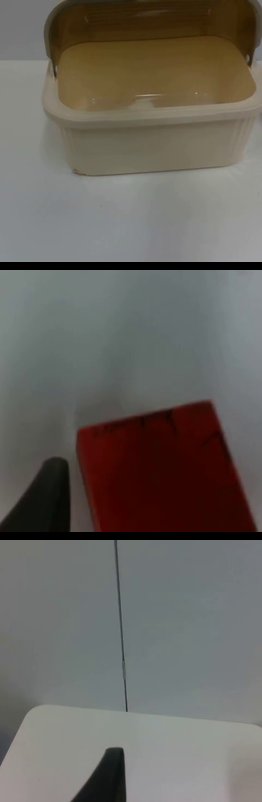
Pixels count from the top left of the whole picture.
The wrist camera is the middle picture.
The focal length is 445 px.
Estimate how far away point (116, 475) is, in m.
0.145
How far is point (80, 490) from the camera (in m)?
0.189
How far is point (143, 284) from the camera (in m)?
0.229
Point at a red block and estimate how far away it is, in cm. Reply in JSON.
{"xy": [163, 470], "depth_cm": 14.6}
